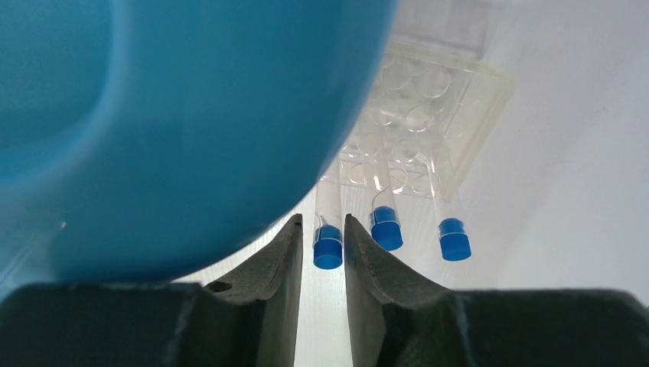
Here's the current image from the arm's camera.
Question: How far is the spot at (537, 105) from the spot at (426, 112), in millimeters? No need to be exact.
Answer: 70 mm.

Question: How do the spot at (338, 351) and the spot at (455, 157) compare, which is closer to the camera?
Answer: The spot at (455, 157).

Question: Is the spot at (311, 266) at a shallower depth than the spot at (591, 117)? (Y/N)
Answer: N.

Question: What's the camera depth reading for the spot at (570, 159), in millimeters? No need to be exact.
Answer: 228 mm.

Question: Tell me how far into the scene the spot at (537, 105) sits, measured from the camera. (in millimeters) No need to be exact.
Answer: 201 mm.

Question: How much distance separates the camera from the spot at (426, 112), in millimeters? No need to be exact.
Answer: 199 mm.

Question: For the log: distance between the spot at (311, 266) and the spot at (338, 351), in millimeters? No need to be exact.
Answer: 153 mm.

